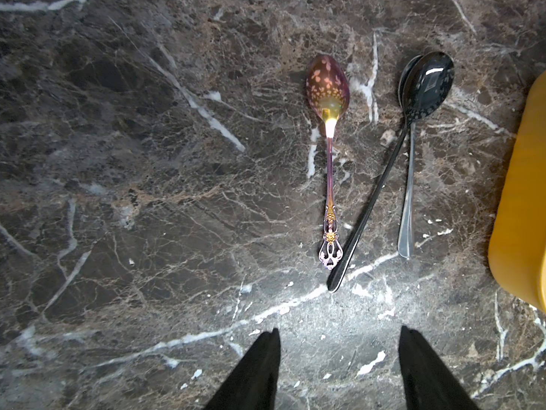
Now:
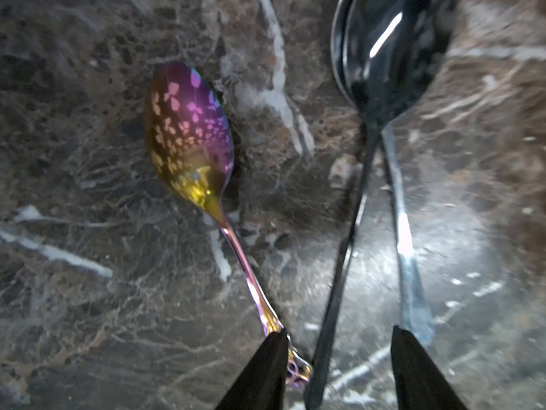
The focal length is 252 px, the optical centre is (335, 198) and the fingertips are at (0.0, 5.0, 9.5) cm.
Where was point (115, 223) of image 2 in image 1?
[261, 120]
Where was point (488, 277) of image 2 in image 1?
[445, 224]
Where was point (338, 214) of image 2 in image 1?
[380, 159]
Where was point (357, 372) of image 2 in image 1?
[365, 270]
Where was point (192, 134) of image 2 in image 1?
[331, 90]
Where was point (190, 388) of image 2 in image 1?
[255, 251]
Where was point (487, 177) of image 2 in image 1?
[451, 166]
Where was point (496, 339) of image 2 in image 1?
[445, 268]
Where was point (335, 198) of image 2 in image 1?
[380, 150]
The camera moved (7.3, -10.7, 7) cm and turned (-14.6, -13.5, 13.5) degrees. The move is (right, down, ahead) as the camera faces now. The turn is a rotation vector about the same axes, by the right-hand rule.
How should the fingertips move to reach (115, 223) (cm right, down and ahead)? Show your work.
Match in image 1: (261, 120)
Lens distortion: small
Corrected for the turn = (261, 120) rotated by (14.6, 13.5, -13.5) degrees = (293, 63)
Parallax in x = 293 − 115 = 178 px
Pixels from centre = 293 − 335 = -42 px
Depth = (focal length × move right − pixels from centre × move ahead) ÷ parallax = (252 × 7.3 − (-42) × 7) ÷ 178 = (1839.6 − (-294)) ÷ 178 = 2133.6 ÷ 178 = 12.0 cm
Right of the camera = (x − centre x) × depth ÷ focal length = (115 − 335) × 12.0 ÷ 252 = -10.5 cm
Down from the camera = (y − centre y) × depth ÷ focal length = (223 − 198) × 12.0 ÷ 252 = 1.2 cm
Offset = (right, down, depth) − fingertips = (-10.5, 1.2, 12.0) − (0.0, 5.0, 9.5) = (-10.5, -3.8, 2.5) cm
Would closing now pinch that exact spot? no
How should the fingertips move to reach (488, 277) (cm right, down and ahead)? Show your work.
Match in image 1: (445, 224)
Lens distortion: small
Corrected for the turn = (445, 224) rotated by (14.6, 13.5, -13.5) degrees = (524, 120)
Parallax in y = 120 − 277 = -157 px
Pixels from centre = 120 − 198 = -78 px
Depth = (focal length × move down − pixels from centre × move ahead) ÷ parallax = (252 × (-10.7) − (-78) × 7) ÷ (-157) = (-2696.4 − (-546)) ÷ (-157) = -2150.4 ÷ (-157) = 13.7 cm
Right of the camera ≈ 8.4 cm
Down from the camera ≈ 4.0 cm
Offset = (right, down, depth) − fingertips = (8.4, 4.0, 13.7) − (0.0, 5.0, 9.5) = (8.4, -1.0, 4.2) cm
Would closing now pinch that exact spot? no
